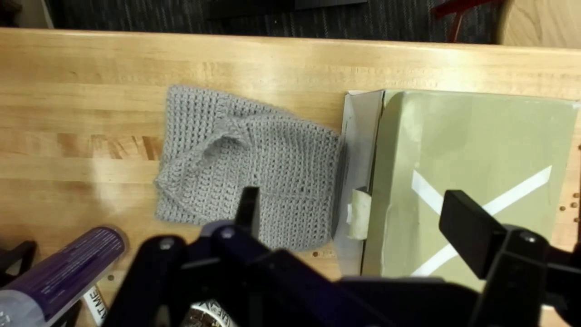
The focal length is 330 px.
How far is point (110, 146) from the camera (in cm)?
36.0
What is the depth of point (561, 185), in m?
0.198
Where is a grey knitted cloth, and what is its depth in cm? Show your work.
Position in the image: (238, 144)
Edge pixels: (162, 156), (335, 183)
Apparent size = sqrt((335 - 162)**2 + (183 - 156)**2) = 175 px
True size ~ 17.9 cm
Distance from the camera = focal length * true size / apparent size = 330 * 17.9 / 175 = 33.8 cm
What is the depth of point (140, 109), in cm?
34.9
